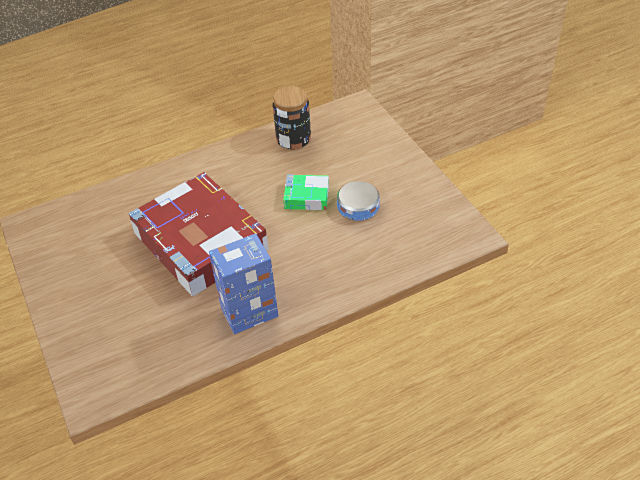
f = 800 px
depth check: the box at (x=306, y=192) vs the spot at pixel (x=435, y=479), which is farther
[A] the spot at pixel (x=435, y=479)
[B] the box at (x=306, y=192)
A

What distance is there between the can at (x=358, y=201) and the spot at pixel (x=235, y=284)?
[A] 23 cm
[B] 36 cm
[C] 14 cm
B

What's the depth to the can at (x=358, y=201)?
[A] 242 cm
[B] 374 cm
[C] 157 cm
C

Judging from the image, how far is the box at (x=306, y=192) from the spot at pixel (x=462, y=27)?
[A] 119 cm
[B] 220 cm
A

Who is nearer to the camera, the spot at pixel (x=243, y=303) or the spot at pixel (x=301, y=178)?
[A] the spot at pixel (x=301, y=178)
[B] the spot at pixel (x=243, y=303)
B

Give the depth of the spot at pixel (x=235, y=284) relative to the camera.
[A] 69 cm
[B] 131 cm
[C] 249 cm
B

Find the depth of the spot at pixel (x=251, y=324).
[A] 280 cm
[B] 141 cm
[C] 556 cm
B

